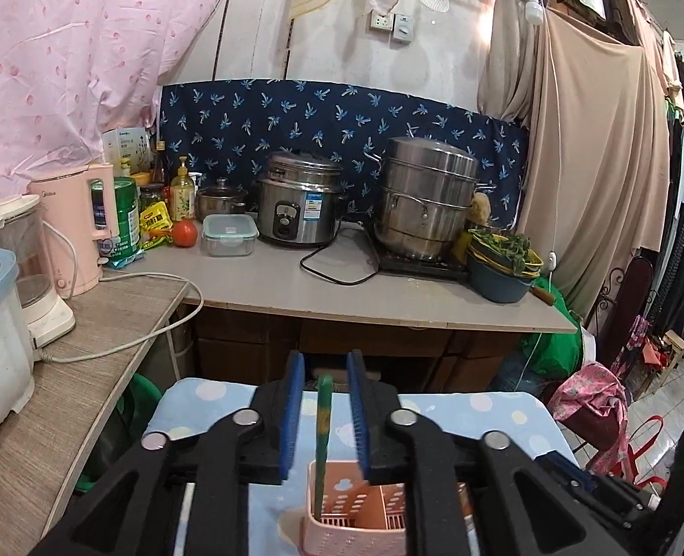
**Question:** Under 60 cm from the camera, the wooden shelf at (74, 389)? Return a boolean.
**Answer:** True

**Question:** I want to know how far the pink kettle at (74, 224) is from the camera. Use centimetres. Just the number.
**Answer:** 40.1

**Question:** camera to the grey counter at (324, 283) distance pls
Use centimetres. Just the number.
**Answer:** 72.3

**Question:** how far between the steel steamer pot at (429, 200) and the rice cooker at (296, 200)
Use centimetres. Just the number.
**Answer:** 35.1

**Question:** Has the rice cooker at (296, 200) got more than 100 cm of space between it and the camera? Return a boolean.
**Answer:** False

